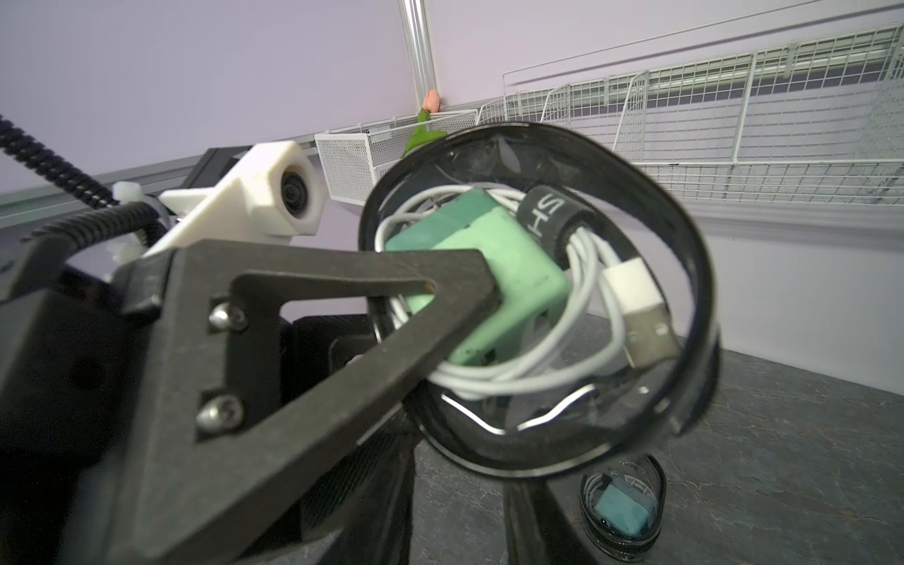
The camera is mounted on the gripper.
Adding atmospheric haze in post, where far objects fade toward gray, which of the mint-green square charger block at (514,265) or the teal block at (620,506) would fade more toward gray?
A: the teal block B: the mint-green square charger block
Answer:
A
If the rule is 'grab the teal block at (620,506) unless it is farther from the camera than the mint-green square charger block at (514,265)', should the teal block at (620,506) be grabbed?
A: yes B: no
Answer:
B
